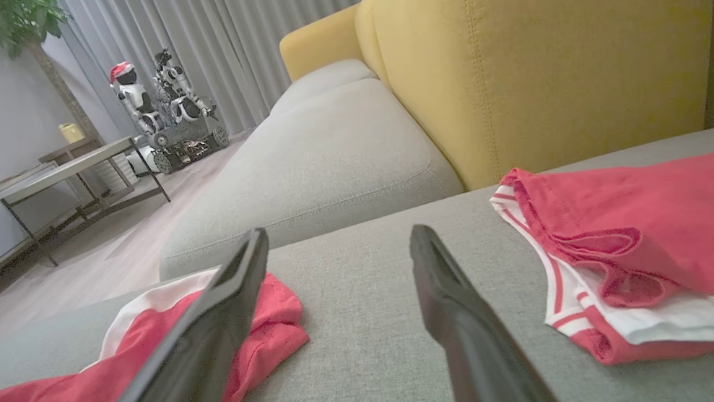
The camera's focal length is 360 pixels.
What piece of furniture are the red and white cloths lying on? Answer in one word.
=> Sofa
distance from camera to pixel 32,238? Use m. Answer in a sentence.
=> From the lens, pixel 32,238 is about 1.86 m away.
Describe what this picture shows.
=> A gripper's two dark fingers reach over a grey and yellow sofa with red and white cloths on it, while robots stand near a grey curtain in the background.
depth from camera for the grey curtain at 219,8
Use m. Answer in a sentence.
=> Looking through the camera, the grey curtain at 219,8 is about 3.24 m away.
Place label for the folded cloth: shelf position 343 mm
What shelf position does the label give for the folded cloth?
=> The label gives a shelf position of 343 mm.
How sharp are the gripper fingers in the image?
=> The gripper fingers look somewhat blurry.
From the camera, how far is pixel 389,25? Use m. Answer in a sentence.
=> The photo places pixel 389,25 at a depth of 0.94 m.
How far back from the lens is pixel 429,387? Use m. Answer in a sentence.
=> The photo places pixel 429,387 at a depth of 0.19 m.
